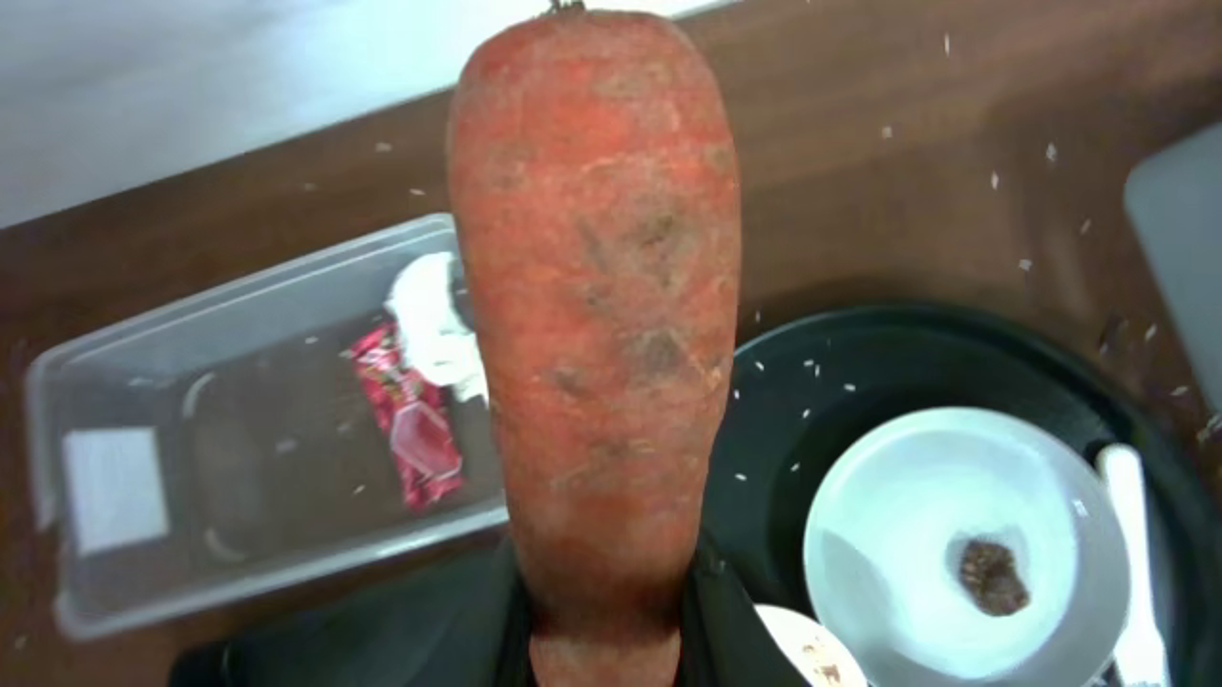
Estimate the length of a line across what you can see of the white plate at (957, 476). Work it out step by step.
Real size ≈ 18.8 cm
Opposite edges: (804, 547), (1121, 547)
Apparent size = 1121 - 804 = 317 px
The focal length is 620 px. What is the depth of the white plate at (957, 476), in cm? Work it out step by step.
Depth = focal length * real size / apparent size = 620 * 18.8 / 317 = 36.8 cm
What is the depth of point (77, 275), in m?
0.531
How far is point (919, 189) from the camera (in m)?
0.430
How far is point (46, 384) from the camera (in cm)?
40.9
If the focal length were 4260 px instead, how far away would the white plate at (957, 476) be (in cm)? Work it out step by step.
Depth = focal length * real size / apparent size = 4260 * 18.8 / 317 = 252.6 cm
